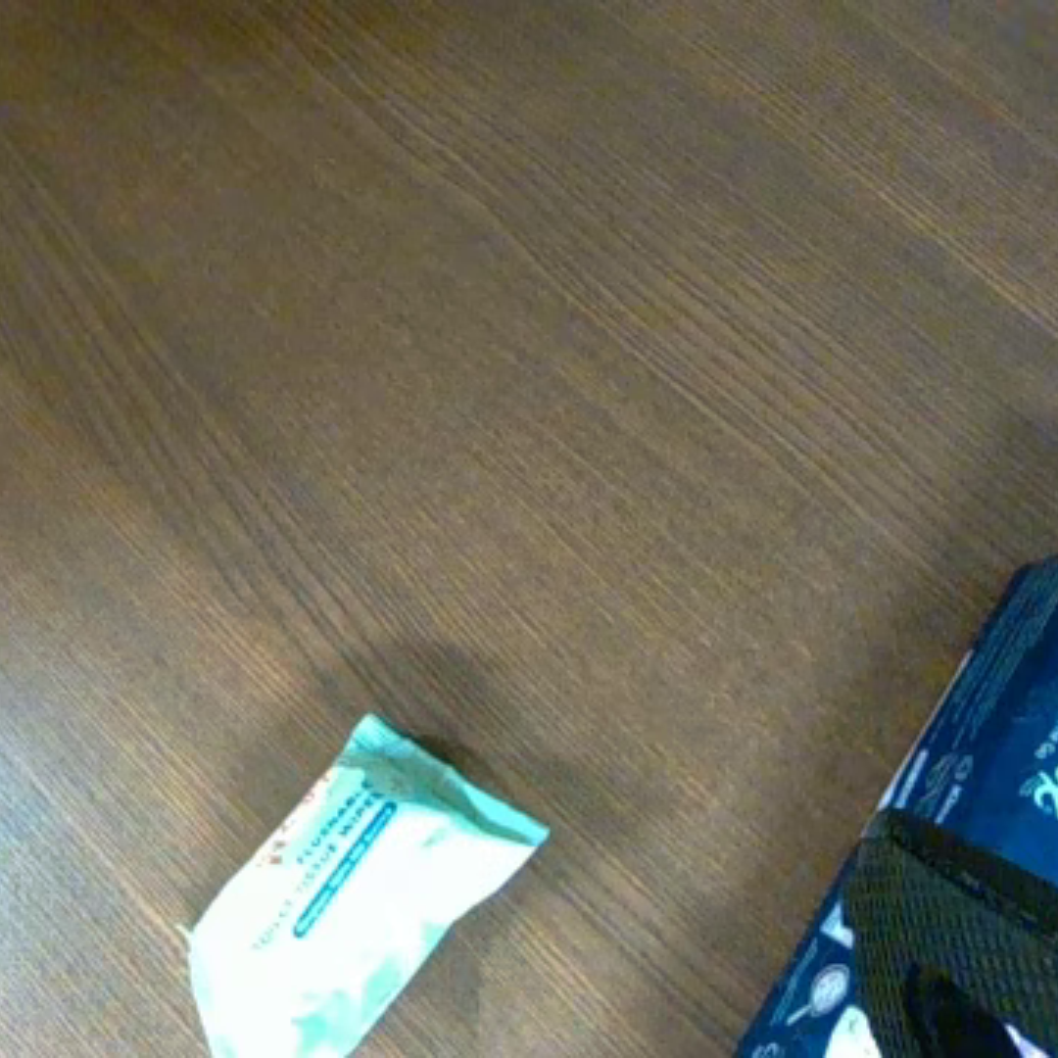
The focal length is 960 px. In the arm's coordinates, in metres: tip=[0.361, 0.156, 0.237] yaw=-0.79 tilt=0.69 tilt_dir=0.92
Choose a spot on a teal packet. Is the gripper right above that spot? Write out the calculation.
Teal packet: pixel (395, 847)
Going straight down, the gripper lands at: (455, 790)
Error right in the picture: about -0.018 m
Error up in the picture: about -0.017 m
Picture right, in the arm's axes = (cos(yaw), sin(yaw)) = (cos(-0.79), sin(-0.79)) = (0.704, -0.710)
Picture up, in the arm's axes = (-sin(yaw), cos(yaw)) = (0.710, 0.704)
Move = error right * picture right + error up * picture up = -0.018 * (0.704, -0.710) + (-0.017) * (0.710, 0.704) = (-0.025, 0.001) m
New position = tip + move = (0.361, 0.156) + (-0.025, 0.001) = (0.336, 0.157) m
Distance to move = sqrt((-0.025)^2 + 0.001^2) = 0.025 m
Lined up (within 0.02 m)? 0.025 >= 0.02, so no
